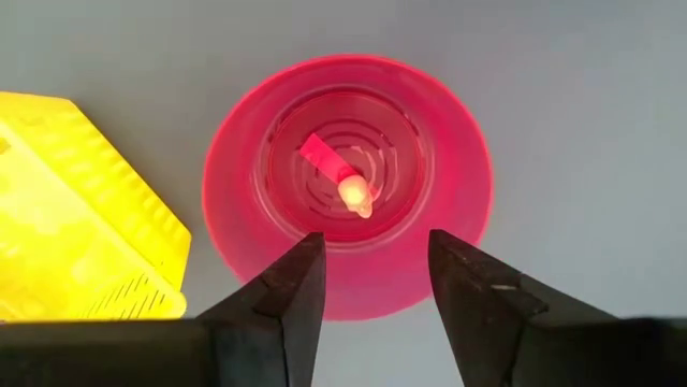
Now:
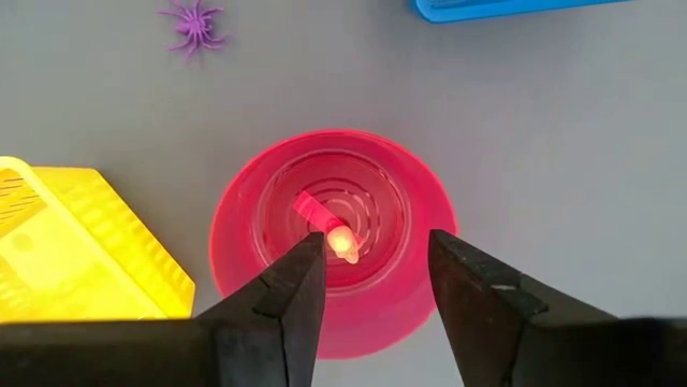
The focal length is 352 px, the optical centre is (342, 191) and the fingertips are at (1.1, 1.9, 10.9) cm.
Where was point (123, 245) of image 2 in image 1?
[104, 189]
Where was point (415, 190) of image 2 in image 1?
[442, 135]
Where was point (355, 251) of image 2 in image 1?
[369, 204]
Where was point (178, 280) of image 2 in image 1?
[171, 230]
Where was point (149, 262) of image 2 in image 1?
[136, 210]
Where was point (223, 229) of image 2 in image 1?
[218, 176]
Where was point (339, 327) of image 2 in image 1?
[350, 286]
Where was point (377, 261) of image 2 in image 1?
[392, 216]
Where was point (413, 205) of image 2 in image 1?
[438, 153]
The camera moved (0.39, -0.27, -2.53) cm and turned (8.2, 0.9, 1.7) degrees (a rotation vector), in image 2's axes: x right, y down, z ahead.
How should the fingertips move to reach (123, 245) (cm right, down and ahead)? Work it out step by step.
Same point in image 1: (104, 189)
Lens distortion: small
Without the rotation = (104, 189) rotated by (-8.2, -0.9, -1.7) degrees = (94, 247)
Shift in x = 94 − 123 = -29 px
Pixels from centre = 94 − 342 = -248 px
Depth = (focal length × move right − pixels from centre × move ahead) ÷ shift = (352 × 0.39 − (-248) × (-2.53)) ÷ (-29) = (137.28 − 627.44) ÷ (-29) = -490.16 ÷ (-29) = 16.9 cm
Right of the camera = (x − centre x) × depth ÷ focal length = (123 − 342) × 16.9 ÷ 352 = -10.5 cm
Down from the camera = (y − centre y) × depth ÷ focal length = (245 − 191) × 16.9 ÷ 352 = 2.6 cm
From the fingertips = (right, down, depth) − fingertips = (-10.5, 2.6, 16.9) − (1.1, 1.9, 10.9) = (-11.6, 0.7, 6.0) cm
Between the fingers? no
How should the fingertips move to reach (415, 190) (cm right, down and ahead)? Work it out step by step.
Same point in image 1: (442, 135)
Lens distortion: small
Without the rotation = (442, 135) rotated by (-8.2, -0.9, -1.7) degrees = (434, 183)
Shift in x = 434 − 415 = 19 px
Pixels from centre = 434 − 342 = 92 px
Depth = (focal length × move right − pixels from centre × move ahead) ÷ shift = (352 × 0.39 − 92 × (-2.53)) ÷ 19 = (137.28 − (-232.76)) ÷ 19 = 370.04 ÷ 19 = 19.5 cm
Right of the camera = (x − centre x) × depth ÷ focal length = (415 − 342) × 19.5 ÷ 352 = 4.0 cm
Down from the camera = (y − centre y) × depth ÷ focal length = (190 − 191) × 19.5 ÷ 352 = -0.1 cm
From the fingertips = (right, down, depth) − fingertips = (4.0, -0.1, 19.5) − (1.1, 1.9, 10.9) = (2.9, -2.0, 8.6) cm
Between the fingers? no
